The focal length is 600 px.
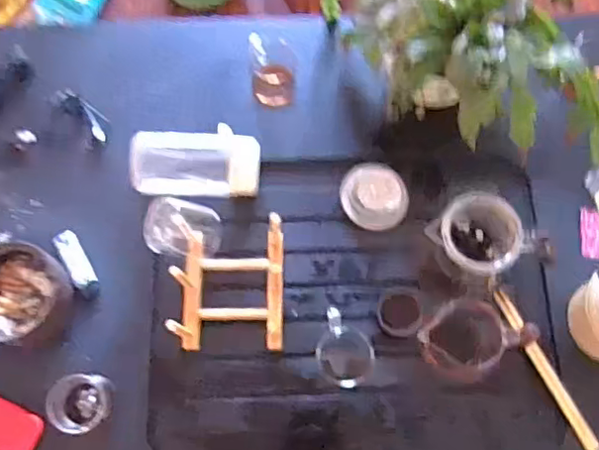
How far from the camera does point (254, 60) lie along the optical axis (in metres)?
0.777

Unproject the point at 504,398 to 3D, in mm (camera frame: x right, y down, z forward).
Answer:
(234, 198, 680)

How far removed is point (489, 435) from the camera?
67.8 centimetres

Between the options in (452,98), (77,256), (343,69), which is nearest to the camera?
(452,98)

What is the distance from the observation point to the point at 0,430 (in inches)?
25.68

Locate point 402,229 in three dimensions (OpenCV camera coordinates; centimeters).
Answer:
(12.5, 0.5, 72.6)

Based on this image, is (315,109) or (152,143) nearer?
(152,143)

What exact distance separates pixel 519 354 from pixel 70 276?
0.526 meters

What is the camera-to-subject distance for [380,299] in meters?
0.682

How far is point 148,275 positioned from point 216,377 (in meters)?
0.147

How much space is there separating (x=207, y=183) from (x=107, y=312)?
192mm

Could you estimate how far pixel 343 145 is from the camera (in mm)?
771

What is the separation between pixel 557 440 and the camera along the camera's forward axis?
661 millimetres

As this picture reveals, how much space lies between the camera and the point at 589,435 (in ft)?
2.155

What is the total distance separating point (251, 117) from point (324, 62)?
12.2 centimetres

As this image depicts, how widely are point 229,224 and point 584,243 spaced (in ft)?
1.444

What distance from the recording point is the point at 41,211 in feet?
2.467

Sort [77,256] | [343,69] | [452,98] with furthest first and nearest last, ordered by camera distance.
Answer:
[343,69] → [77,256] → [452,98]

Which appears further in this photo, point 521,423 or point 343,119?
point 343,119

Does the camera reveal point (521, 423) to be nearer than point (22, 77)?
Yes

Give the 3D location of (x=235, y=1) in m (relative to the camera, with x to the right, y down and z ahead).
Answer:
(-0.164, -0.570, 1.524)

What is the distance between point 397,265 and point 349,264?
5.8 centimetres

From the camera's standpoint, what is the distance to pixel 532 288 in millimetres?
705
